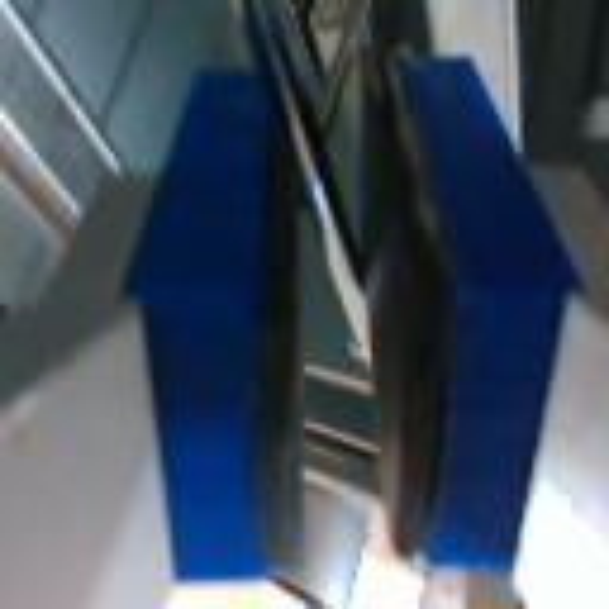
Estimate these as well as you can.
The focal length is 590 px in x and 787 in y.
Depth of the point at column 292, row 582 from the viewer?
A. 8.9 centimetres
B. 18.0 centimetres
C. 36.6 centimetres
B
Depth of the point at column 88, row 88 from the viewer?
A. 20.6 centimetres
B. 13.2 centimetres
B
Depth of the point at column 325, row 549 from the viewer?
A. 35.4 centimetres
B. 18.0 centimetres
B
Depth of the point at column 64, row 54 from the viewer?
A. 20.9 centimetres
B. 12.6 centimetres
B
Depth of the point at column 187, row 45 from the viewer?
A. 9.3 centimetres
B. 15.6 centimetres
B
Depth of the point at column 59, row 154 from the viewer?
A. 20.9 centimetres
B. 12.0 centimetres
B
